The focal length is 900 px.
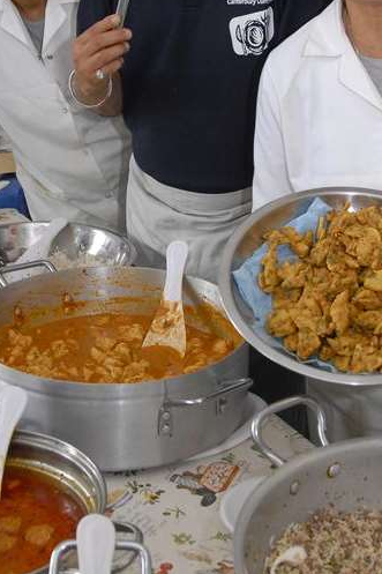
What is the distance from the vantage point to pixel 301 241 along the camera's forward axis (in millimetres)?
1602

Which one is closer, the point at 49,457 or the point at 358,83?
the point at 49,457

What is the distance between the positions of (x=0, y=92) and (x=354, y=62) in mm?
1305

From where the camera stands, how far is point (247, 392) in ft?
5.46

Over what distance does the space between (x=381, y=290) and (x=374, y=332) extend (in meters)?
0.07

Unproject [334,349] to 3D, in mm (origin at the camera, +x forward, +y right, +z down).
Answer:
(1482, 233, 100)

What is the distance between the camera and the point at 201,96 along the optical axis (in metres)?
2.29

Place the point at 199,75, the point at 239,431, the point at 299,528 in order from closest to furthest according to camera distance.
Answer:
the point at 299,528
the point at 239,431
the point at 199,75

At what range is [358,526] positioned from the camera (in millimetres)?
1372

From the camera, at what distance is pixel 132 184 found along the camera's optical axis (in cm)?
262

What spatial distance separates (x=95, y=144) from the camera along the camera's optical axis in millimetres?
2829

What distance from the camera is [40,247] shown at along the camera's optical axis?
2.27 meters

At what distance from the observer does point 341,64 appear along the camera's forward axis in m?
1.89

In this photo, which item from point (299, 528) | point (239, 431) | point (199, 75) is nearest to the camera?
point (299, 528)

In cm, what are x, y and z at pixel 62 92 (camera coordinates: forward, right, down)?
(275, -40, -60)

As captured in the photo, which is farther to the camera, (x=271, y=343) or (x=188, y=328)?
(x=188, y=328)

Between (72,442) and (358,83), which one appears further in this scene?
(358,83)

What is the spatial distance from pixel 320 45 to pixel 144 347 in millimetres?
746

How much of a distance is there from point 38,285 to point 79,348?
159 millimetres

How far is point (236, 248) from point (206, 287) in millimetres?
257

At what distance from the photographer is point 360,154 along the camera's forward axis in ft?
6.20

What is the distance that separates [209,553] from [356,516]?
23 cm

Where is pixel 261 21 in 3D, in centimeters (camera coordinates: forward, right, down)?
(219, 18, -66)
